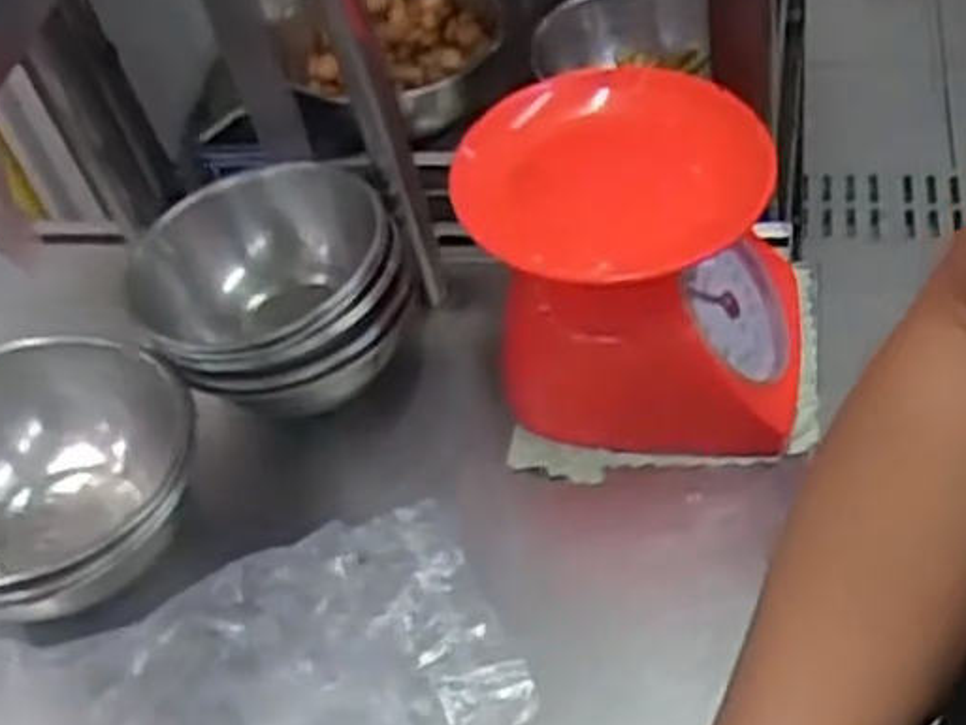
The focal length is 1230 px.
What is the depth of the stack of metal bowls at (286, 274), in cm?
73.8
